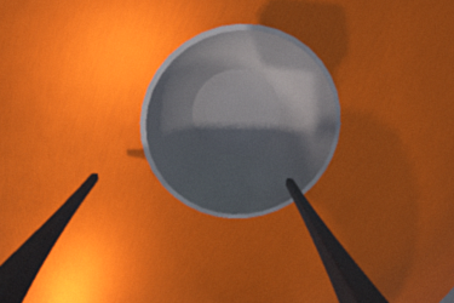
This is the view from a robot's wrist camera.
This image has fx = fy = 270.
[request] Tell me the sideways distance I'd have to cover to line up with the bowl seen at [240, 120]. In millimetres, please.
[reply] Right: 31 mm.
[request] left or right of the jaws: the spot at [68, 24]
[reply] Left.
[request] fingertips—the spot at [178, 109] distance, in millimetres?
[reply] 44 mm.
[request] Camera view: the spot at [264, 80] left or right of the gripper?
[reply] Right.
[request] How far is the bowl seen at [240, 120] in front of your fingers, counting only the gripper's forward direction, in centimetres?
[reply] 3.5 cm.
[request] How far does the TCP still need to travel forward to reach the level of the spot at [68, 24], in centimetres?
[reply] 3.8 cm.
